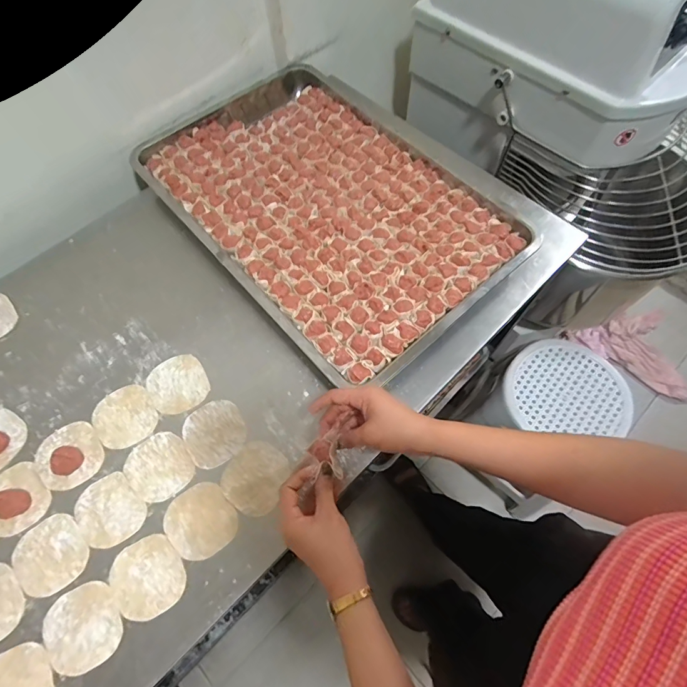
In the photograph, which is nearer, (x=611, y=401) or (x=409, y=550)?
(x=611, y=401)

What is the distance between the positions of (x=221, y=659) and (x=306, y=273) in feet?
3.55

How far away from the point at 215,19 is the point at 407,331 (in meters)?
0.64

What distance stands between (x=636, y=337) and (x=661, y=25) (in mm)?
1105

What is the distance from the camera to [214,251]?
0.59 metres

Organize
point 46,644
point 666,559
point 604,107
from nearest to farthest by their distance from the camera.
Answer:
point 666,559
point 46,644
point 604,107

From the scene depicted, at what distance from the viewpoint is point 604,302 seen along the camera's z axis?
145.6cm

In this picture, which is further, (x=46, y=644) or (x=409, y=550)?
(x=409, y=550)

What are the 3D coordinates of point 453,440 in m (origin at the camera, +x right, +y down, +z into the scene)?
(0.108, 0.096, 0.397)

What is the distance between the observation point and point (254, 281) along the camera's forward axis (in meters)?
0.58

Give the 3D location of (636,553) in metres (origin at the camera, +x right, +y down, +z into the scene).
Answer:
(0.158, 0.113, 0.217)

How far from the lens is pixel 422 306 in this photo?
56.6cm

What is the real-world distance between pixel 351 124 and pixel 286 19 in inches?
8.40

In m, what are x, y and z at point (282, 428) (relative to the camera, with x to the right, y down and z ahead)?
(-0.080, 0.112, 0.529)

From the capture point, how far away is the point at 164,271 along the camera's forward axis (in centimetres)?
63.8

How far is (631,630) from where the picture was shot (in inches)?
7.68

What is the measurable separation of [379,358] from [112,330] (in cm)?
39.6

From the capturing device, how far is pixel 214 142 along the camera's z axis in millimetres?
710

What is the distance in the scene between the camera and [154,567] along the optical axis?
461mm

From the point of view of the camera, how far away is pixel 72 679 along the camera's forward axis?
1.373 feet

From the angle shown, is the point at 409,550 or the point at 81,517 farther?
the point at 409,550

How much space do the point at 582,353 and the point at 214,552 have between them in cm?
86.6

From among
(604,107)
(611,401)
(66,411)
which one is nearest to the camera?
(66,411)
